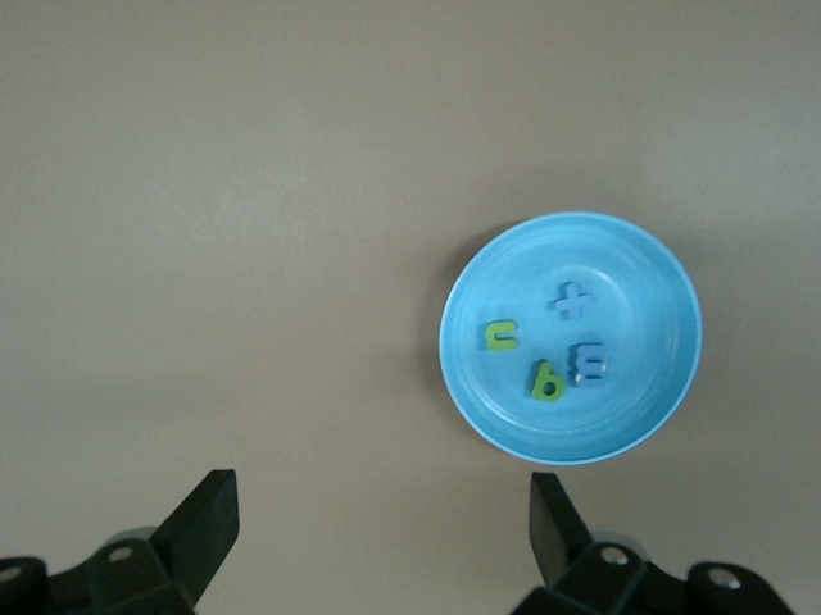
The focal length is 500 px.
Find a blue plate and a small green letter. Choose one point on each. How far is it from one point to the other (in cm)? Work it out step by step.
Blue plate: pixel (571, 332), depth ≈ 40.1 cm
Small green letter: pixel (497, 327), depth ≈ 39.5 cm
Offset in the image plane ≈ 6.2 cm
Depth offset = 40.1 - 39.5 = 0.6 cm
Distance = sqrt(offset in the image plane^2 + depth offset^2) = sqrt(6.2^2 + 0.6^2) = 6.2 cm
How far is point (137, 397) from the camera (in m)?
0.424
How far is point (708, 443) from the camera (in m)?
0.418
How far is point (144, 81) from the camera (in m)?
0.383
